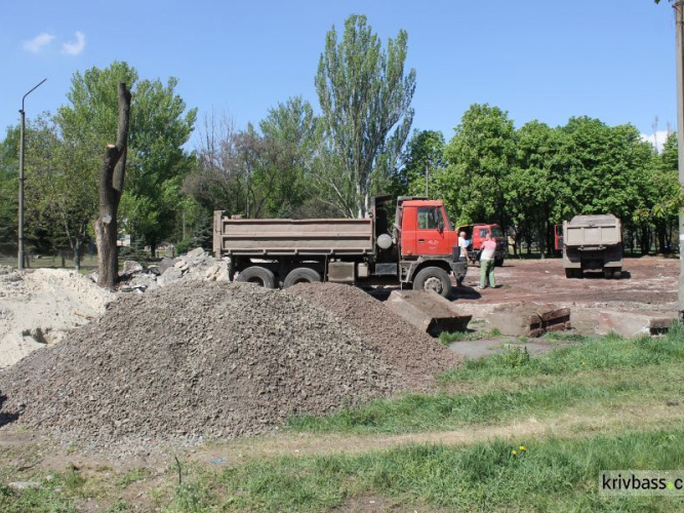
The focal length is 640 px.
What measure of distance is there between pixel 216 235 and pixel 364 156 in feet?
95.6

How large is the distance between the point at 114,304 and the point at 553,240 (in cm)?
4750

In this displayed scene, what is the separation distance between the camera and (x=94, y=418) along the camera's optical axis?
6.60 metres

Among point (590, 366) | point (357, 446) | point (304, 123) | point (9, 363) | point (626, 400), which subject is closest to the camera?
point (357, 446)

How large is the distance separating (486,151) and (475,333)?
37.6 metres

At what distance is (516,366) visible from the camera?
29.4 ft

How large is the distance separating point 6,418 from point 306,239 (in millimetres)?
11592

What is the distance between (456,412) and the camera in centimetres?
675

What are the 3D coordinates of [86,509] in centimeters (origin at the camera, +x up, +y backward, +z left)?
(-186, -469, 188)

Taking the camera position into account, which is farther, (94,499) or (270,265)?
(270,265)

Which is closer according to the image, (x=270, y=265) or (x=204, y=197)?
(x=270, y=265)

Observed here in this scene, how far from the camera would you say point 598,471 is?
183 inches

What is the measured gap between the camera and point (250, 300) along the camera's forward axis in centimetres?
886

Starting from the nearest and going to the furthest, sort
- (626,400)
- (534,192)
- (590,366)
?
(626,400) → (590,366) → (534,192)

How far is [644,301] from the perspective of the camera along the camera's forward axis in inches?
696

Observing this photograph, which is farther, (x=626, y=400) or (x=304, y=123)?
(x=304, y=123)

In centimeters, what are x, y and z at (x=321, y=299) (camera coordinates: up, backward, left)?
(-76, -1144, 37)

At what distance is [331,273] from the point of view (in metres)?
18.0

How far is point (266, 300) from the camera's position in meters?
9.06

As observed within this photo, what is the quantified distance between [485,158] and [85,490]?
149ft

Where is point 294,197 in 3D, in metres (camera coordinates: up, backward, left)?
(4.97, -53.65, 3.97)

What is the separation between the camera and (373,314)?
1092cm

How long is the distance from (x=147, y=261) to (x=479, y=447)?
1543 inches
